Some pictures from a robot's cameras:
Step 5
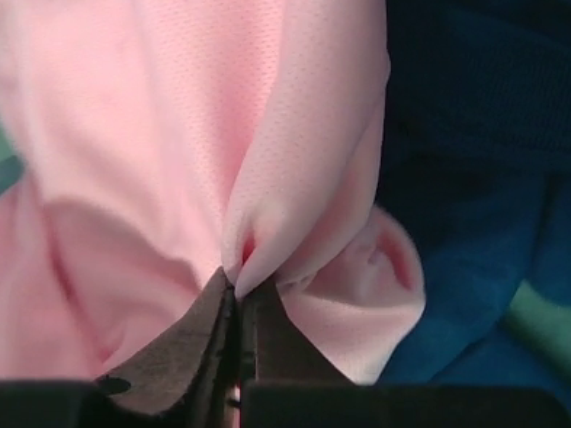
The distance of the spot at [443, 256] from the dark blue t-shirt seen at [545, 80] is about 0.058 m.
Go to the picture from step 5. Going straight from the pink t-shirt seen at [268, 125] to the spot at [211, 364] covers 0.049 m.
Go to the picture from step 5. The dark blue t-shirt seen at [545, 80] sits 0.115 m from the camera.
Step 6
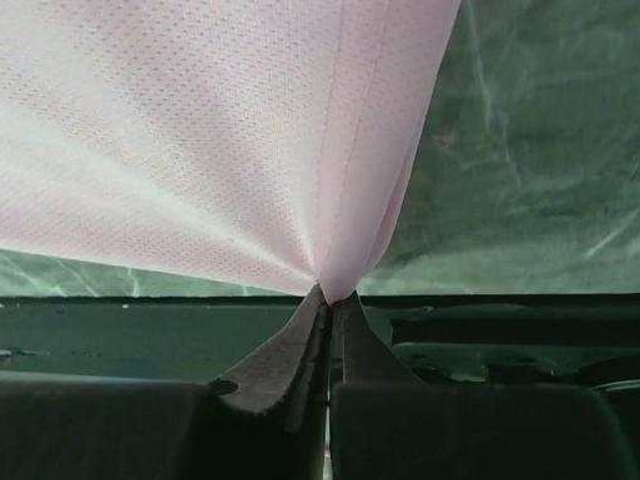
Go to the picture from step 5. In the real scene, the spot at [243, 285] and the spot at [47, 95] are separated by 0.090 m, point to point.
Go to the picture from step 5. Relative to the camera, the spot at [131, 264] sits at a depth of 0.166 m.
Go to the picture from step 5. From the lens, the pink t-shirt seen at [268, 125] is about 0.113 m away.
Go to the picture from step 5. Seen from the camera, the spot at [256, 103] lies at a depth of 0.128 m.
